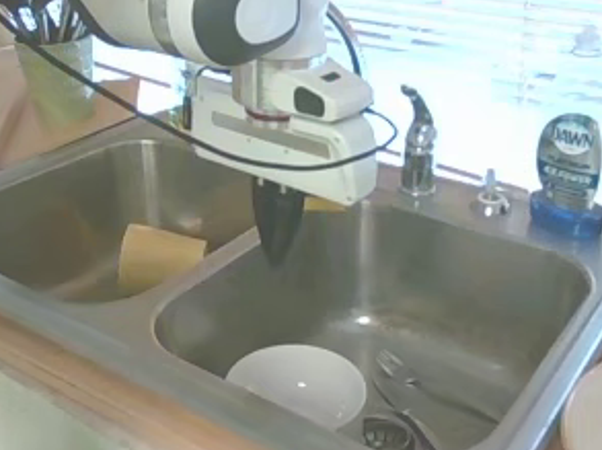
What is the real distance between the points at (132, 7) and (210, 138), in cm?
19.5
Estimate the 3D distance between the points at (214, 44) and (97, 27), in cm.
12.8
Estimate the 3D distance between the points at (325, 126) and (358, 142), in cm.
3.2
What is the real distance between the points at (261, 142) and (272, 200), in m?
0.062
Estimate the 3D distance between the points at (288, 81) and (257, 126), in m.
0.080
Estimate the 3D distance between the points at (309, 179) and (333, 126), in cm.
6.6
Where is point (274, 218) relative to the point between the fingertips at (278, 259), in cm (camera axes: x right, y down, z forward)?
-0.2, -4.3, -3.0
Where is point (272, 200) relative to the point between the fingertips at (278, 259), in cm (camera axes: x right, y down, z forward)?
-0.4, -6.1, -3.3
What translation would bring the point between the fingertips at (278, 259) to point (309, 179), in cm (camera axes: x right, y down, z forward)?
3.3, -8.0, -8.4
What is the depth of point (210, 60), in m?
0.613
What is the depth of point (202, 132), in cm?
79.6
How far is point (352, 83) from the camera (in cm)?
70.9
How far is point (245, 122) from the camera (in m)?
0.759
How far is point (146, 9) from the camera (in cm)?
61.5
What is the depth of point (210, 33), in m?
0.594
